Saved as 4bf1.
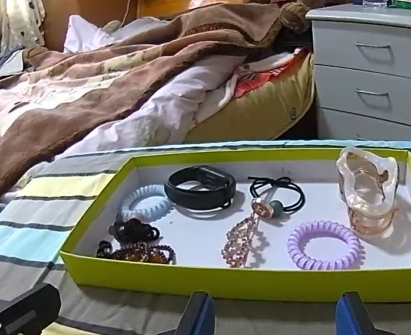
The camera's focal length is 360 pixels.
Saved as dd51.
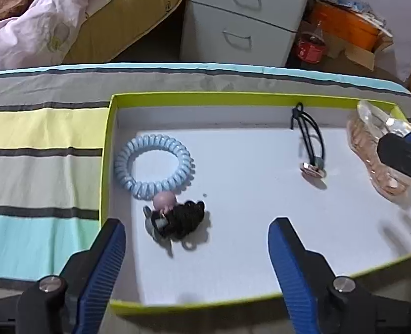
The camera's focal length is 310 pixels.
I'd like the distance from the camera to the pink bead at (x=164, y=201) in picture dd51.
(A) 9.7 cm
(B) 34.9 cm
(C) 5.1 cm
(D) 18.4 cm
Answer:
D
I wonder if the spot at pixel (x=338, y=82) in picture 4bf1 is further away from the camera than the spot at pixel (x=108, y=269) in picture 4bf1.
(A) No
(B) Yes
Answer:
B
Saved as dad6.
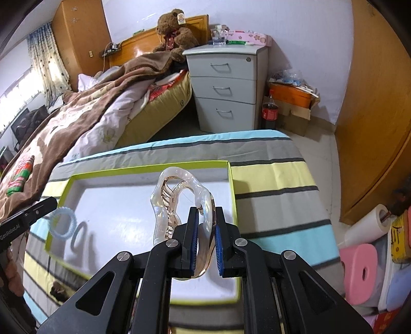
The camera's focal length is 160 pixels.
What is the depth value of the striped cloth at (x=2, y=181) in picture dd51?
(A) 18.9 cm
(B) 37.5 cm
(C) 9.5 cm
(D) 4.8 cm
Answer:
A
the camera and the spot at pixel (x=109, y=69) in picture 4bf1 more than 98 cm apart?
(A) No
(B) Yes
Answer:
B
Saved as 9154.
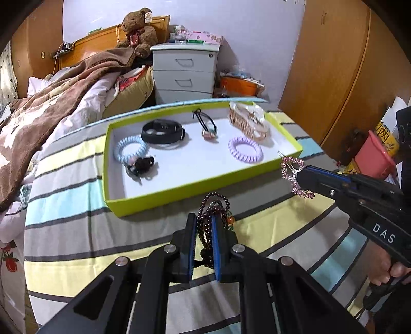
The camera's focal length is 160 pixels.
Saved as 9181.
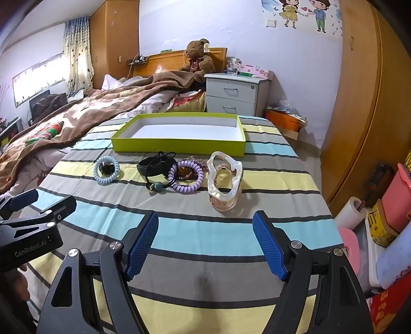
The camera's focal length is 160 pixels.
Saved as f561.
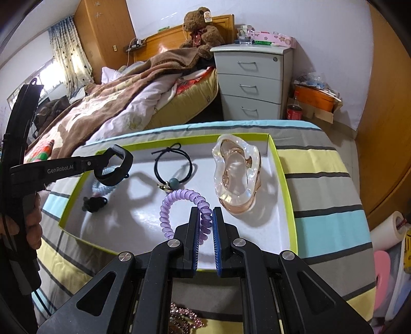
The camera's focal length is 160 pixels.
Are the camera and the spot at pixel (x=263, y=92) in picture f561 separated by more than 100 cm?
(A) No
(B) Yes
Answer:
A
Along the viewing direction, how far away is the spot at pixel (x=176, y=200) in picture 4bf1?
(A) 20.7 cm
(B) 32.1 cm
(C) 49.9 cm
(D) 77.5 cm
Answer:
B
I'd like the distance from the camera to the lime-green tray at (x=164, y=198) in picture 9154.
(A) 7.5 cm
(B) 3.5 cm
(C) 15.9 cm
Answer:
C
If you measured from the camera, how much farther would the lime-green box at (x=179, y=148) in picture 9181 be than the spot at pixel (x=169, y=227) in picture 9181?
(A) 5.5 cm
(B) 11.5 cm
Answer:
B
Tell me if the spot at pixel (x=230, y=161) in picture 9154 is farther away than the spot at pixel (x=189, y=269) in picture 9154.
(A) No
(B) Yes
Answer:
B
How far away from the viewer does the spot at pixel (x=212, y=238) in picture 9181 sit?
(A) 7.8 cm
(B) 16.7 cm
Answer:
B
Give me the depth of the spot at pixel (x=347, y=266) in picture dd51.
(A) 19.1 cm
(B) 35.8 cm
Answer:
A
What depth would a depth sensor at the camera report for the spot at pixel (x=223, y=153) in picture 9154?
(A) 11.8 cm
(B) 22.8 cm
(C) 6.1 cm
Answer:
B
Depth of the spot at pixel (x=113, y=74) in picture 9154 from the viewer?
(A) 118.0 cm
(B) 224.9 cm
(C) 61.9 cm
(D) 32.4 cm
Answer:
C
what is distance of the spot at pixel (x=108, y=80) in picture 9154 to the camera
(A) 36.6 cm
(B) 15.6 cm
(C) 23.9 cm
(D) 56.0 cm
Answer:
D
